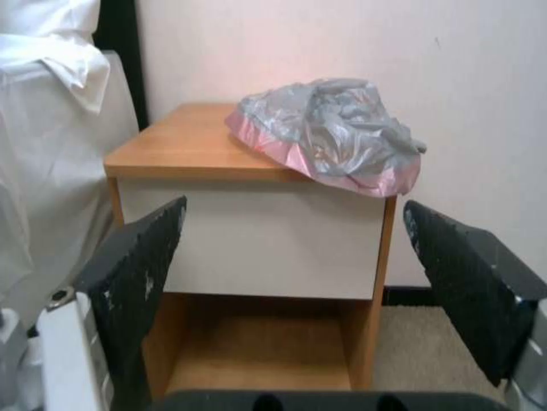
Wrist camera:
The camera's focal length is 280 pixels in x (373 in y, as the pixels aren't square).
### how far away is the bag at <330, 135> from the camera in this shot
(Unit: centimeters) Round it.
33 centimeters or so.

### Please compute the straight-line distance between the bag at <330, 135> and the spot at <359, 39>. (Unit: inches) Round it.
It comes to 14 inches.

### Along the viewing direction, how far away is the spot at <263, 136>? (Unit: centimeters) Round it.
The depth is 34 centimeters.

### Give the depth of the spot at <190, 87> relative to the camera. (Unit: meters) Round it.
Close to 0.65 meters.

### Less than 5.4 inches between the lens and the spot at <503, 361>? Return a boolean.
true

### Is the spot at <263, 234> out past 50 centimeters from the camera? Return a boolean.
false

